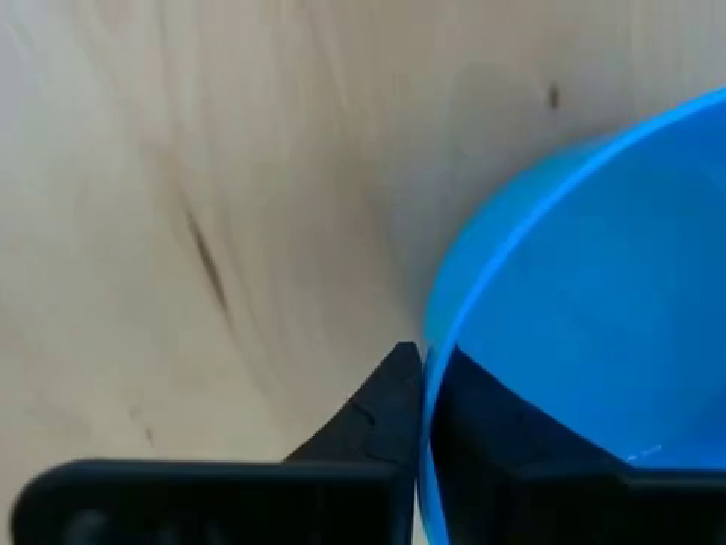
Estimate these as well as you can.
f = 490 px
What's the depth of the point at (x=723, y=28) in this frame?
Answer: Around 11.3cm
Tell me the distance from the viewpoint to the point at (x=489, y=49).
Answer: Around 11.0cm
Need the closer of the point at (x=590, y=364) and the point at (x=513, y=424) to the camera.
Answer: The point at (x=513, y=424)
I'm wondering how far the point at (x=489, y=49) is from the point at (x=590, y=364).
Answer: Around 8.6cm
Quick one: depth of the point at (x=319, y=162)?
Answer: Around 11.6cm
